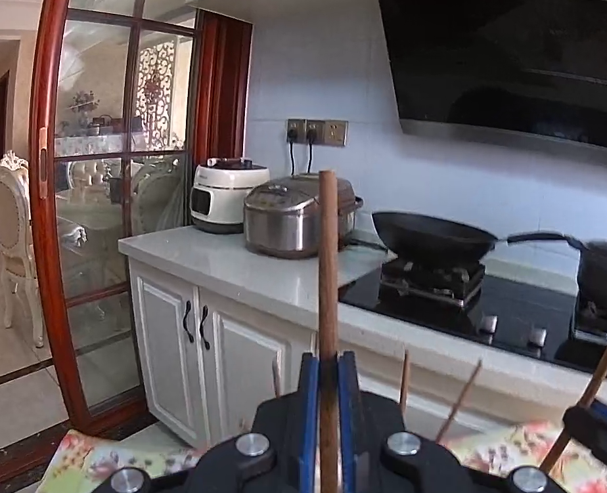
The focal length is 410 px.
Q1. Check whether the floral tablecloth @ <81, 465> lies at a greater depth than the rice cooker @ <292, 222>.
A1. nope

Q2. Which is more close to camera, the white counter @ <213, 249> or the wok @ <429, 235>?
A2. the wok

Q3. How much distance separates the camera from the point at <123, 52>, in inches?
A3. ~50 in

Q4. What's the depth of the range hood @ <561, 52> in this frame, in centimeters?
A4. ~72 cm

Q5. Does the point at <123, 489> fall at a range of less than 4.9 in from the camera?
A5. yep

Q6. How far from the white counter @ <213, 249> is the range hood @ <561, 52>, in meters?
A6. ~1.10 m

